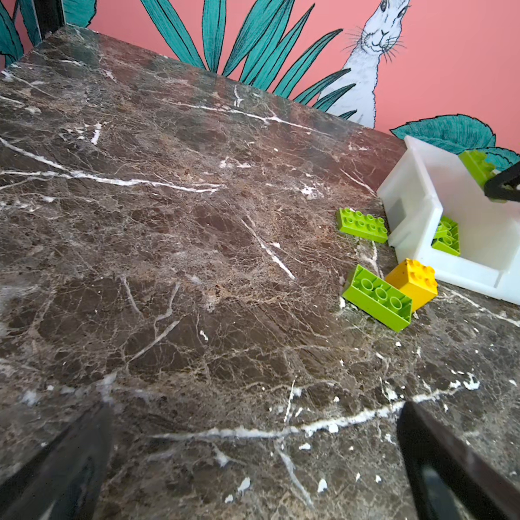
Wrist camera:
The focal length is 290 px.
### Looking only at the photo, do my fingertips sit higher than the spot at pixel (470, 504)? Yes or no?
yes

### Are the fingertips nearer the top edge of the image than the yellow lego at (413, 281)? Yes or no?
no

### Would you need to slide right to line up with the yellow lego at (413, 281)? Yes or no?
yes

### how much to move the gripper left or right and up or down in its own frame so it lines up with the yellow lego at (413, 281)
right: 163 millimetres / down: 68 millimetres

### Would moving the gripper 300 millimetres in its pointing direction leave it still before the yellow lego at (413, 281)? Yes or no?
no

